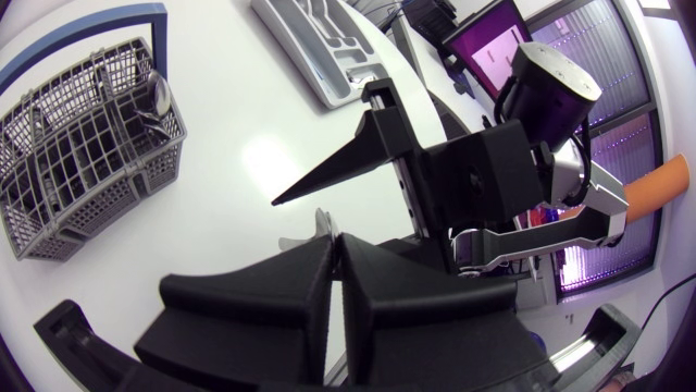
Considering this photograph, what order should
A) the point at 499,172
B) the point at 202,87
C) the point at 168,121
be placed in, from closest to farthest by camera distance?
the point at 499,172
the point at 168,121
the point at 202,87

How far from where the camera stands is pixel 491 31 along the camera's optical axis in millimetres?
864

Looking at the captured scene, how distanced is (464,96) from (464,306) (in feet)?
4.770

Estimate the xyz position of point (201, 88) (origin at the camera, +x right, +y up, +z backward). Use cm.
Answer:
(-21.4, 13.9, -32.7)

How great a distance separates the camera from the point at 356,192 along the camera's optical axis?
453mm

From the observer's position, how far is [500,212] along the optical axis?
96 mm

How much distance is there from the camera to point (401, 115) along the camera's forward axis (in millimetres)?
145

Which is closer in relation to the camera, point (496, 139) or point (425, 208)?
point (496, 139)

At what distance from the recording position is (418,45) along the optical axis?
1033mm

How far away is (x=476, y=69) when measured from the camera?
43.54 inches

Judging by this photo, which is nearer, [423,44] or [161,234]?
[161,234]

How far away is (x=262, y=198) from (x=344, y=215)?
14.7 centimetres

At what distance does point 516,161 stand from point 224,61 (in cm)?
44.1

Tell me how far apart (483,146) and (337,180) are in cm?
8.5

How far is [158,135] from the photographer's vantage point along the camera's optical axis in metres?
0.170

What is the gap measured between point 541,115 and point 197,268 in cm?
36.6

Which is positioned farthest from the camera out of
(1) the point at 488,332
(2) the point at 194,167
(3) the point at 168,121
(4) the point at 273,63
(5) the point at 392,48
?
(5) the point at 392,48

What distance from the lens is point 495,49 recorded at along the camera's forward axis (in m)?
0.966

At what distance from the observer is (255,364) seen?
29 millimetres

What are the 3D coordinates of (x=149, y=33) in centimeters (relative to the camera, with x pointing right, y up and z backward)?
(-33.4, 25.6, -28.3)

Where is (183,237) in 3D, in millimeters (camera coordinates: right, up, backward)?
(-190, -74, -254)

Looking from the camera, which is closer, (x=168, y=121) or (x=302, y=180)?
(x=302, y=180)

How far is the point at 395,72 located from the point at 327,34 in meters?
0.274
